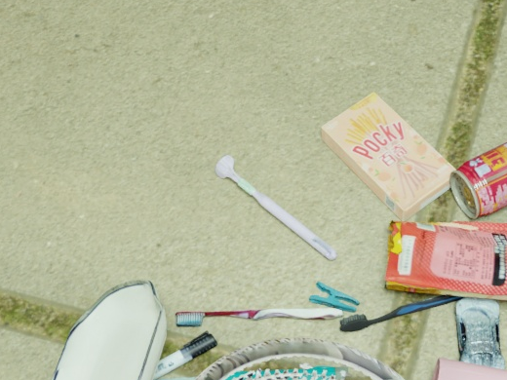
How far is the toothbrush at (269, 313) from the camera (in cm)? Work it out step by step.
Opposite edges: (175, 319), (343, 314)
Physical size across the view ≈ 18.5 cm
Apparent size = √((343 - 175)² + (319 - 314)²) = 168 px
Focal length ≈ 890 px
Distance from the camera = focal length · physical size / apparent size = 890 · 18.5 / 168 = 98.0 cm
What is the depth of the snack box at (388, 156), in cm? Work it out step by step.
Opposite edges: (344, 110), (433, 200)
Physical size across the view ≈ 15.1 cm
Apparent size = √((433 - 344)² + (200 - 110)²) = 127 px
Distance from the camera = focal length · physical size / apparent size = 890 · 15.1 / 127 = 105.8 cm
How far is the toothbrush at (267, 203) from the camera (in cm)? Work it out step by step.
Opposite edges: (219, 159), (330, 260)
Physical size across the view ≈ 17.5 cm
Apparent size = √((330 - 219)² + (260 - 159)²) = 150 px
Distance from the camera = focal length · physical size / apparent size = 890 · 17.5 / 150 = 103.8 cm
